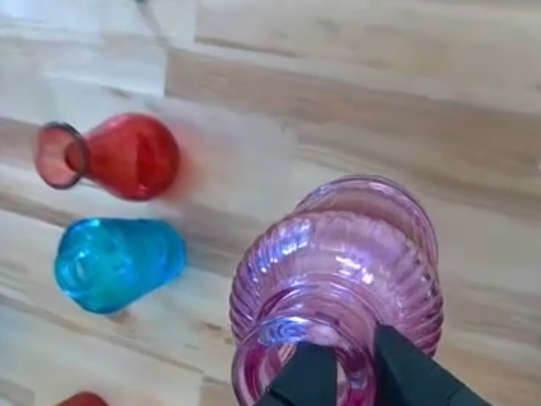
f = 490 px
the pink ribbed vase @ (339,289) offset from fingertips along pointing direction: 0.01 meters
